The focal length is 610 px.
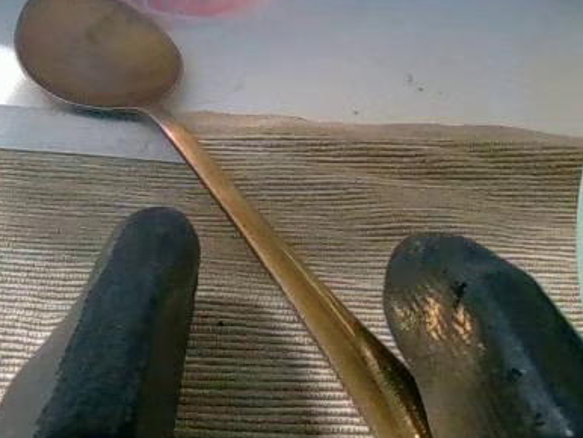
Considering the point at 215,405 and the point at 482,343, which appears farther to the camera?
the point at 215,405

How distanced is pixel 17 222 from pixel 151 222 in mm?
42

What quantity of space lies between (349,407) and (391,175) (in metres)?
0.06

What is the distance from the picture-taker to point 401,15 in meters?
0.20

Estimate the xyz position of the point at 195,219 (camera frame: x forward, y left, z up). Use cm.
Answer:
(12.7, 2.1, 0.0)

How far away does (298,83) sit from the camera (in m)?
0.17

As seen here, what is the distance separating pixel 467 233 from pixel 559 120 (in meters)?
0.06

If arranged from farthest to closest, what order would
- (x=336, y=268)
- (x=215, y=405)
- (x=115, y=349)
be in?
(x=336, y=268) > (x=215, y=405) > (x=115, y=349)

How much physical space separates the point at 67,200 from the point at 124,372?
0.245ft

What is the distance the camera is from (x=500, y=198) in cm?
13.9

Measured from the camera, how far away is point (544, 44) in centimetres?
19.8

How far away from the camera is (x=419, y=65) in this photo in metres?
0.18

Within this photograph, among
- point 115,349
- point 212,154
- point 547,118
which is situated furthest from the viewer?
point 547,118

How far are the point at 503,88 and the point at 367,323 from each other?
9.8cm

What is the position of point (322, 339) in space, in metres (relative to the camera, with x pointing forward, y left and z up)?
(0.109, -0.005, -0.021)

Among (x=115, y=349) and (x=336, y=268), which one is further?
(x=336, y=268)

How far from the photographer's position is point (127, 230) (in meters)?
0.10

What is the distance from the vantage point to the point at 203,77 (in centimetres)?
16.6

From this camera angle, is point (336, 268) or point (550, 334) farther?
point (336, 268)

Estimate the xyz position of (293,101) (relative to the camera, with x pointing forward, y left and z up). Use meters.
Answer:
(0.162, 0.000, 0.031)

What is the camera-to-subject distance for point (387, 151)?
149 millimetres

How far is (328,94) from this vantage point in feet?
0.55
